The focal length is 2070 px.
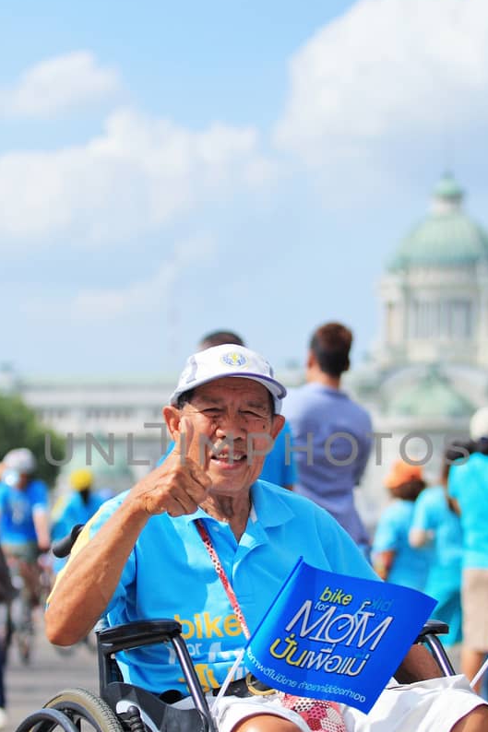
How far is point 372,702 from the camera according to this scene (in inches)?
153

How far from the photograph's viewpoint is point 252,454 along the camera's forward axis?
4219 millimetres

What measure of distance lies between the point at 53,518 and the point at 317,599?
15.9 meters

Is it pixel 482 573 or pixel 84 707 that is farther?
pixel 482 573

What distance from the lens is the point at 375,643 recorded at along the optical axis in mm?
3917

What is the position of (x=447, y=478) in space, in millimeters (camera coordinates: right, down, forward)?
(1061, 584, 10762)

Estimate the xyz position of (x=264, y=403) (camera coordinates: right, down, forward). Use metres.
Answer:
(0.04, 0.08, 4.23)

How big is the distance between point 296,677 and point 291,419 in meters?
4.49

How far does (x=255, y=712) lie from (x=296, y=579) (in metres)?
0.27

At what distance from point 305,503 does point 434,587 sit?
279 inches

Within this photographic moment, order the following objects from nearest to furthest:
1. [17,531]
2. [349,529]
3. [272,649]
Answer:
[272,649] < [349,529] < [17,531]

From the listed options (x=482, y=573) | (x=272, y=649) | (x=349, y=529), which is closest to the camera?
(x=272, y=649)

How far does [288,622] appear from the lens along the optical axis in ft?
12.6

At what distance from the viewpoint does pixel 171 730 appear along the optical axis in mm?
3911

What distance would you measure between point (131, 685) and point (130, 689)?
2 cm

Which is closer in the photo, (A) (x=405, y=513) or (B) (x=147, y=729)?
(B) (x=147, y=729)

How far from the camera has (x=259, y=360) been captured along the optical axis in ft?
13.9

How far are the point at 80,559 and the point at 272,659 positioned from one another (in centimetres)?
46

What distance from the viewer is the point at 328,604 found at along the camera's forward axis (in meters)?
3.87

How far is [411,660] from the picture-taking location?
4186 millimetres

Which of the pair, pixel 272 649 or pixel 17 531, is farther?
pixel 17 531

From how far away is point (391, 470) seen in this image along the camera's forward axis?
38.3 ft

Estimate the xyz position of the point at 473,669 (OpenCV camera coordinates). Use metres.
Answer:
(1.19, 1.57, 10.67)
